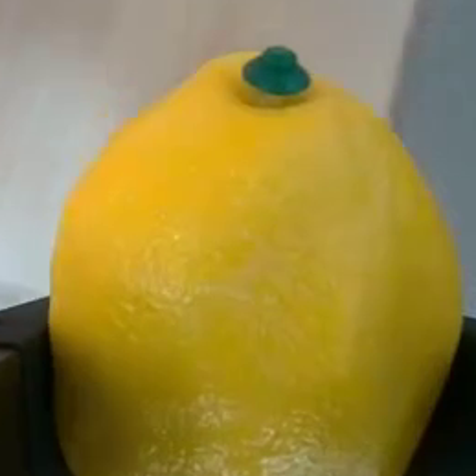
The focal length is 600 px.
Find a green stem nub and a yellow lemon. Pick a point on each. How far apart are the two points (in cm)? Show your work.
Green stem nub: at (274, 74), depth ≈ 7.0 cm
Yellow lemon: at (254, 317), depth ≈ 6.5 cm
Gap in the image plane ≈ 2.8 cm
Depth gap = 7.0 − 6.5 = 0.5 cm
Straight-line distance = √(gap in the image plane² + depth gap²) = √(2.8² + 0.5²) = 2.8 cm
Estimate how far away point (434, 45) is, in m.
0.111
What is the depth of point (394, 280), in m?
0.068
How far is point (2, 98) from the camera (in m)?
0.120
